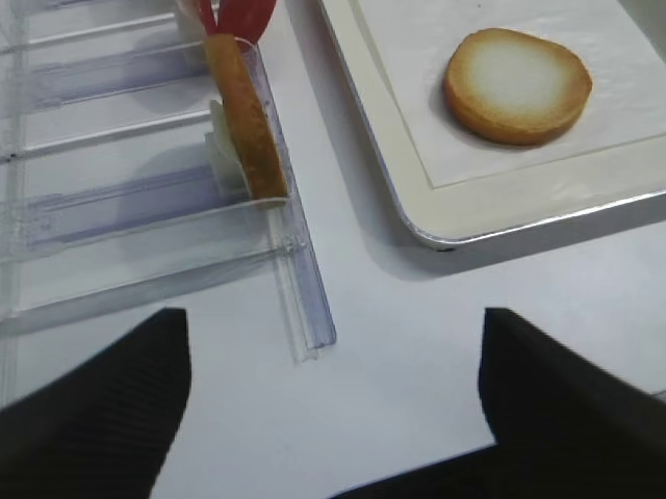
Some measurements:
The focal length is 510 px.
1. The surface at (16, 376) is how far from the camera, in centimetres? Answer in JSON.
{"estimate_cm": 27.6}
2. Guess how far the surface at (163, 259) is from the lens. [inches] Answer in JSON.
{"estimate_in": 12.1}
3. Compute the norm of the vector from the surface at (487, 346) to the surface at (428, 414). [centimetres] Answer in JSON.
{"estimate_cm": 16.4}
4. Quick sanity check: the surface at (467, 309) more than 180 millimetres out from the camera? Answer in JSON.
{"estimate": true}
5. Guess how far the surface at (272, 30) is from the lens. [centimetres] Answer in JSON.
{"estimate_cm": 40.2}
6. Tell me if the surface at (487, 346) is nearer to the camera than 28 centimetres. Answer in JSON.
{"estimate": true}
